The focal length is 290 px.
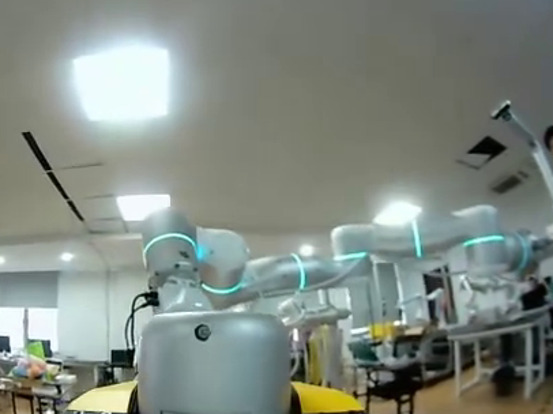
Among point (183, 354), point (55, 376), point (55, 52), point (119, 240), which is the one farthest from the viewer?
point (119, 240)

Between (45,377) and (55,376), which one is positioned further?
(55,376)

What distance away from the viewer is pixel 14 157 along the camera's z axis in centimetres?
171.2

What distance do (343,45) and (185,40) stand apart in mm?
977

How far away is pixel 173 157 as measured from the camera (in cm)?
243.8

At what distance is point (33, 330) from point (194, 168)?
12.944 feet

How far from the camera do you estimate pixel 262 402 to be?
0.070 metres

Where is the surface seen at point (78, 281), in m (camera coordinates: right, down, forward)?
(-3.273, 1.139, 3.858)

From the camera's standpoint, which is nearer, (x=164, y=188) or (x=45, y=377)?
(x=45, y=377)

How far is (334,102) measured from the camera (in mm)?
2158

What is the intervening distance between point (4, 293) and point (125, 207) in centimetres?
326.1

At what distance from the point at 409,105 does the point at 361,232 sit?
1.976 m

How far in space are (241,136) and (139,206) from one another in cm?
152.5

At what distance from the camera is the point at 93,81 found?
55.62 inches

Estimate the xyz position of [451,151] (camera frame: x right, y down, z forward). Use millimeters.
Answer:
(2061, -729, 2898)

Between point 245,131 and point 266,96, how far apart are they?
0.417 m

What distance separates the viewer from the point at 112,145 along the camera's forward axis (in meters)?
2.079

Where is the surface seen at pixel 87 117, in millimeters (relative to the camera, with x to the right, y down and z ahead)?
(-1324, -732, 1730)

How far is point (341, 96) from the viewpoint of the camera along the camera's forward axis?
2096 millimetres

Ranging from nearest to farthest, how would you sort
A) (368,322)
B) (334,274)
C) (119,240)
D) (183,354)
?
(183,354)
(334,274)
(119,240)
(368,322)

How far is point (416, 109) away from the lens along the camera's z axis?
2.263 metres

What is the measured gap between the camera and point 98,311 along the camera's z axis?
377.4 cm
